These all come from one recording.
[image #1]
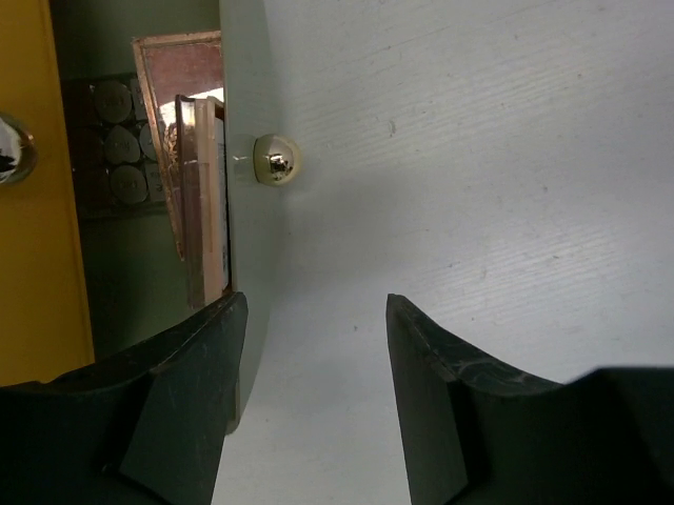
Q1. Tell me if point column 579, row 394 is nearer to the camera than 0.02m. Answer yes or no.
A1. no

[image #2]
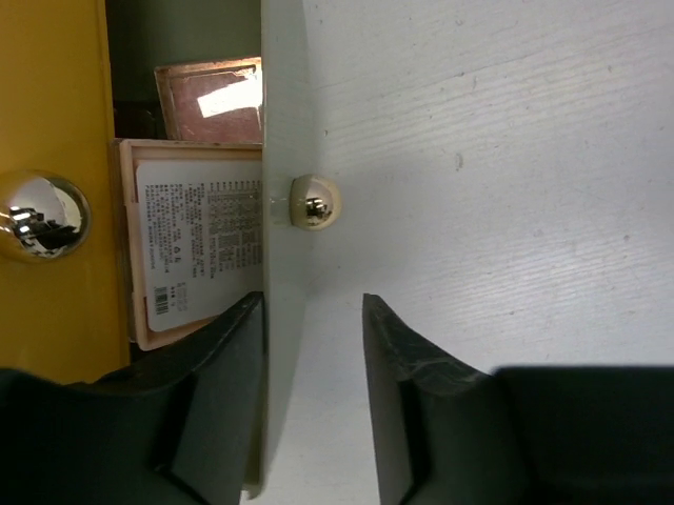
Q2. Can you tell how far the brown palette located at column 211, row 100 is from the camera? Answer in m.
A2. 0.188

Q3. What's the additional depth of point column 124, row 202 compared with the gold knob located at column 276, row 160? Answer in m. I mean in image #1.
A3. 0.035

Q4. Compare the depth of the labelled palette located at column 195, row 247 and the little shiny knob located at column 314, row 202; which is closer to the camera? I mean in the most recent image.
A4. labelled palette

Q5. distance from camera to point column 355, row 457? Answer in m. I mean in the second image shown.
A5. 0.251

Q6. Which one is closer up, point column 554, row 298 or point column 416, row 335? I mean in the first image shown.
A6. point column 416, row 335

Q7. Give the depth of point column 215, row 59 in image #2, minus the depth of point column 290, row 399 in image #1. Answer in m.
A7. -0.064

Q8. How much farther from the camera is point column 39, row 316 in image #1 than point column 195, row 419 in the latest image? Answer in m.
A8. 0.062

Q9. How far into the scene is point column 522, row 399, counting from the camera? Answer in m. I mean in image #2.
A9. 0.034

